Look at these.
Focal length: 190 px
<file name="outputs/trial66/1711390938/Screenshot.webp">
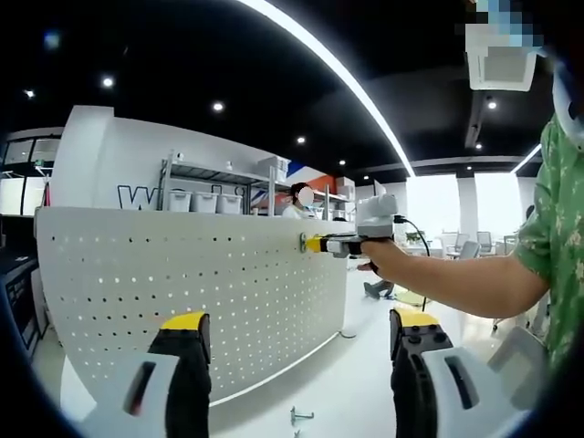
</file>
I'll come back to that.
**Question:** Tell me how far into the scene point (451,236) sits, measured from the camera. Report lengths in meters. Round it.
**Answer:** Roughly 4.2 m.

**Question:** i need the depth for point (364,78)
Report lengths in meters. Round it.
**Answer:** Roughly 1.9 m.

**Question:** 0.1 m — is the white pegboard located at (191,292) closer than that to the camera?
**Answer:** Nope.

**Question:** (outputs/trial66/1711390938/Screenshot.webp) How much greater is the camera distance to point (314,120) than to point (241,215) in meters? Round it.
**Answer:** The gap is 2.7 m.

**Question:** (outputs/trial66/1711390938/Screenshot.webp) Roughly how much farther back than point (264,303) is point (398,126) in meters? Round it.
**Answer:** Depth difference is 2.6 m.

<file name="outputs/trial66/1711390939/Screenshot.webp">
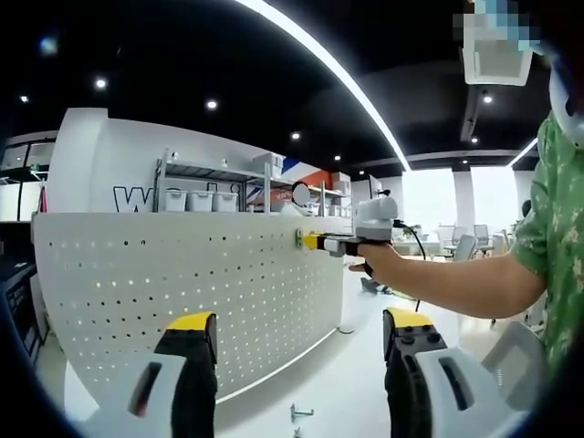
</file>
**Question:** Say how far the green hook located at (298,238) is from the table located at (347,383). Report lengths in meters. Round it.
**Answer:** It's about 0.4 m.

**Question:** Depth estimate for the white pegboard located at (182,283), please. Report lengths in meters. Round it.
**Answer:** Around 0.2 m.

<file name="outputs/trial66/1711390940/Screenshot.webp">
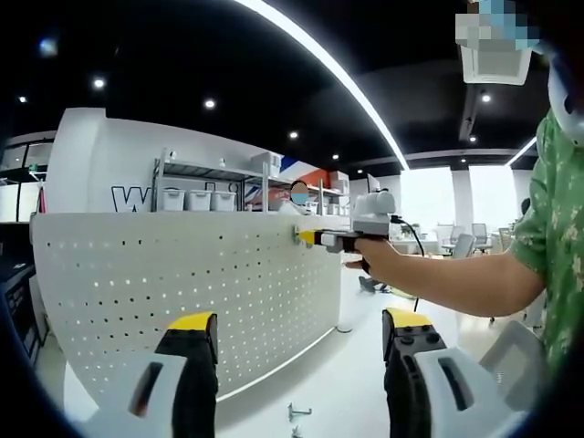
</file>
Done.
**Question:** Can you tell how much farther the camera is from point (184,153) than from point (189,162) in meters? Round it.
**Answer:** 0.5 m more distance.

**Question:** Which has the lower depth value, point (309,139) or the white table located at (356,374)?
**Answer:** I'd say the white table located at (356,374).

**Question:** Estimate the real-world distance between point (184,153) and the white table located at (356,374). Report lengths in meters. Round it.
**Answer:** approx 3.0 m

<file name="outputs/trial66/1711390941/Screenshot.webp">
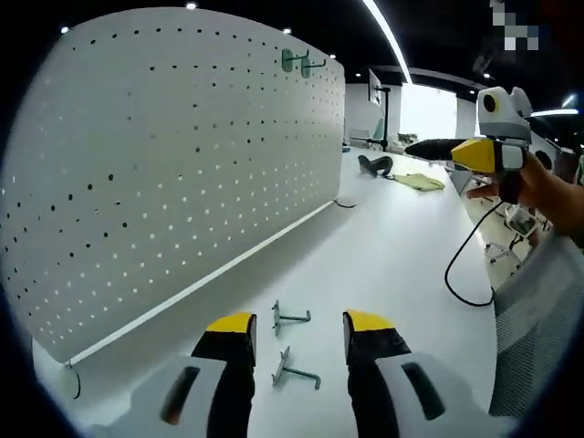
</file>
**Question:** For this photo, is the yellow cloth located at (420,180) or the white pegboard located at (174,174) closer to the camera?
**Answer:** That would be the white pegboard.

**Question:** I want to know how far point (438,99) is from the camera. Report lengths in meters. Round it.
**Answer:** That's 3.5 m.

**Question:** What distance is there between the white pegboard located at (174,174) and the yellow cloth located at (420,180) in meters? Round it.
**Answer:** They're about 0.9 m apart.

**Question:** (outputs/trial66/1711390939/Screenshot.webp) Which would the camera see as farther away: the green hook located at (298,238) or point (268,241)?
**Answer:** I think the green hook located at (298,238).

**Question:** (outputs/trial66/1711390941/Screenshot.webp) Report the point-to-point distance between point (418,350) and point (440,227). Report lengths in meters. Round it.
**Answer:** They're about 0.4 m apart.

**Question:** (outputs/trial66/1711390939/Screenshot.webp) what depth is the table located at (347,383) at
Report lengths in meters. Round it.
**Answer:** That's 0.3 m.

